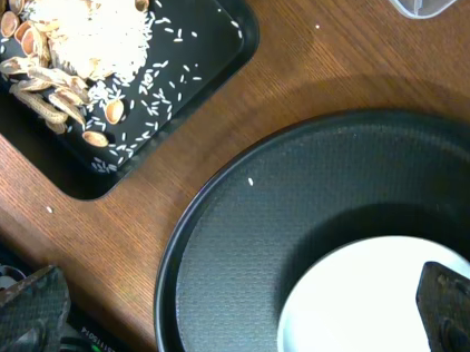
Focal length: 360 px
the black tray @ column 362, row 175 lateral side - right
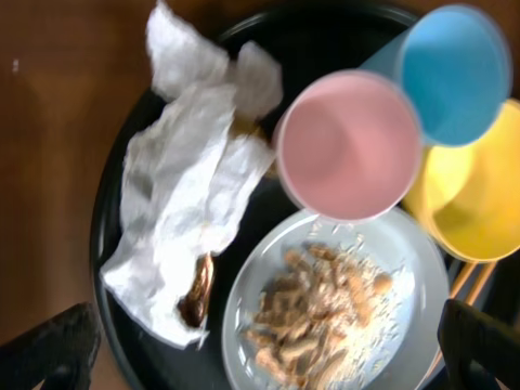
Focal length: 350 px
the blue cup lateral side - right
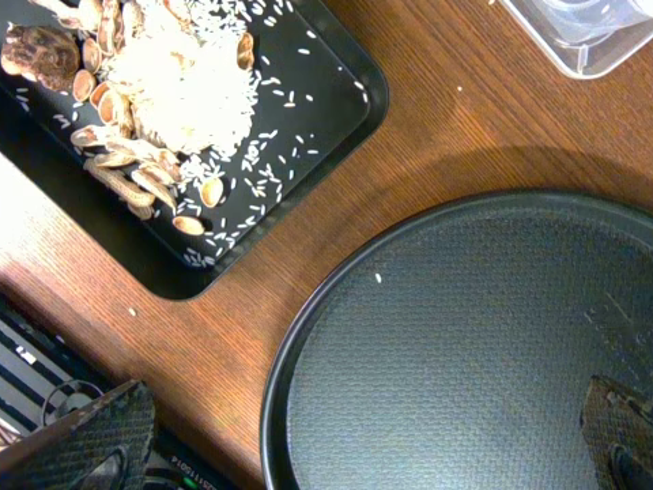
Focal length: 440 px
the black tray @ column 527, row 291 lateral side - right
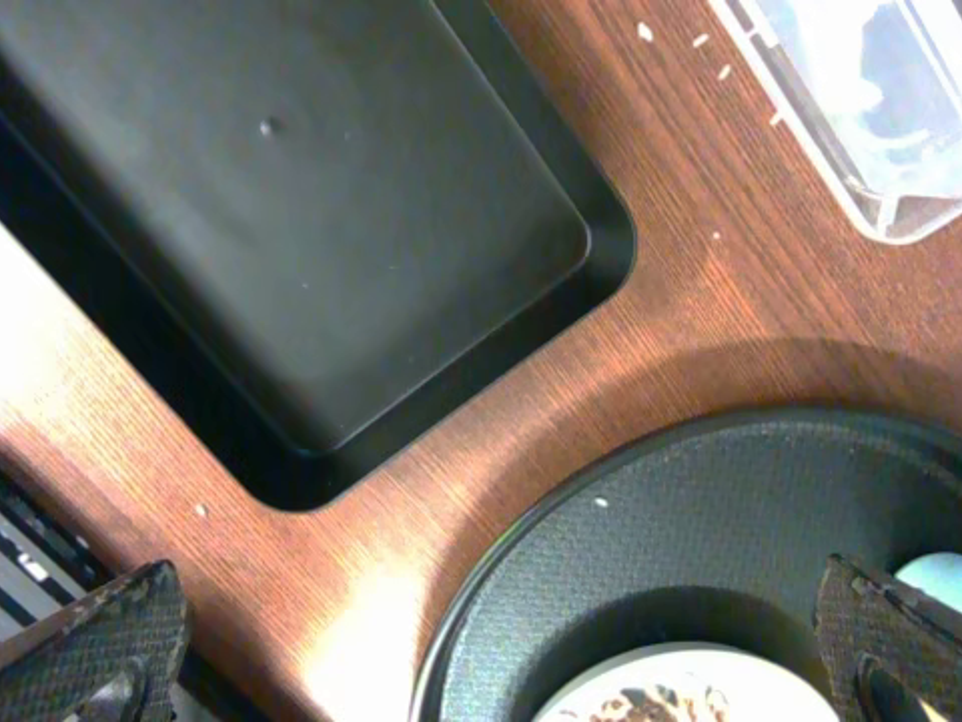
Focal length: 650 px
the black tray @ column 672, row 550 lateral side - right
